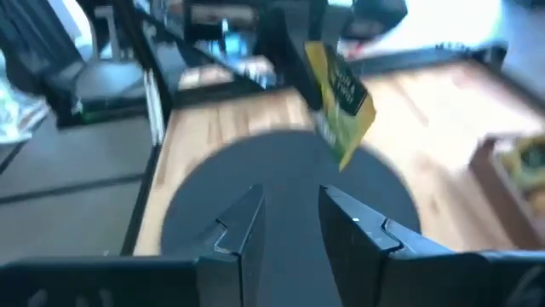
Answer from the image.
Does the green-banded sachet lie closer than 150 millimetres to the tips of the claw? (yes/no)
yes

